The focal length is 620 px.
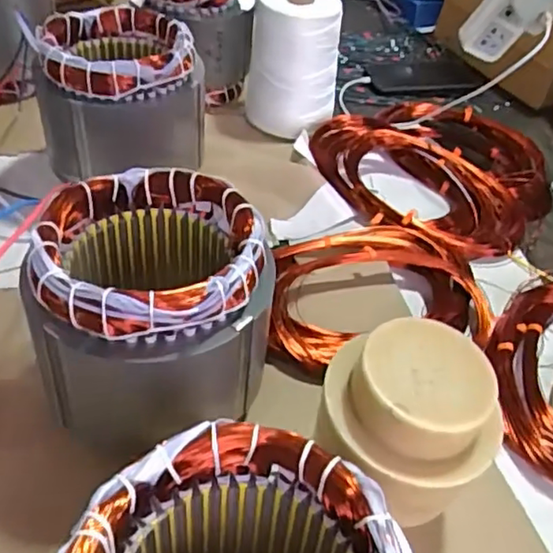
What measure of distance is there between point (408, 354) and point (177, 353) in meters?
0.139

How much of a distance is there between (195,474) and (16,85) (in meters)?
0.680

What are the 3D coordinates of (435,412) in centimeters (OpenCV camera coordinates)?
(9.1, 7.8, 35.3)

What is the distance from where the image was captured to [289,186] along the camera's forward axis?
27.13 inches

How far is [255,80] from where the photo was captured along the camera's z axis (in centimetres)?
77.7

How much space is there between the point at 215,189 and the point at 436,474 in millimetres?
230

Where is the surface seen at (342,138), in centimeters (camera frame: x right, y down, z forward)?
(8.2, -17.0, 75.4)

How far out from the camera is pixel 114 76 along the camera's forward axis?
0.553 metres

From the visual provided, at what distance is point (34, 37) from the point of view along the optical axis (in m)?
0.563

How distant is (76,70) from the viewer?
21.67 inches

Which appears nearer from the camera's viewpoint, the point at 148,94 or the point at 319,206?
the point at 148,94

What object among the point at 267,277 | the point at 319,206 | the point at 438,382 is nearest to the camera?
the point at 438,382

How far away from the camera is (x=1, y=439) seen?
448mm

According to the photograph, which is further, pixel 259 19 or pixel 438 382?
pixel 259 19

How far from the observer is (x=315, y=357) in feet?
1.790

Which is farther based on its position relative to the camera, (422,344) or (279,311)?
(279,311)

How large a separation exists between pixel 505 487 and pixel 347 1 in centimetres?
105.2

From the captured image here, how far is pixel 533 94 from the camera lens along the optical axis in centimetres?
92.9

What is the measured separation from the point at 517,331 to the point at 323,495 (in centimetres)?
34.6

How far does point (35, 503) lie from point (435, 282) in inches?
15.48

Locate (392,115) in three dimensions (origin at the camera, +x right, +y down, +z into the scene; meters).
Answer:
(0.155, -0.215, 0.816)

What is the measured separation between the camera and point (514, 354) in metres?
0.558

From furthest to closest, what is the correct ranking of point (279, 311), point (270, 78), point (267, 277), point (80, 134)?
point (270, 78)
point (80, 134)
point (279, 311)
point (267, 277)
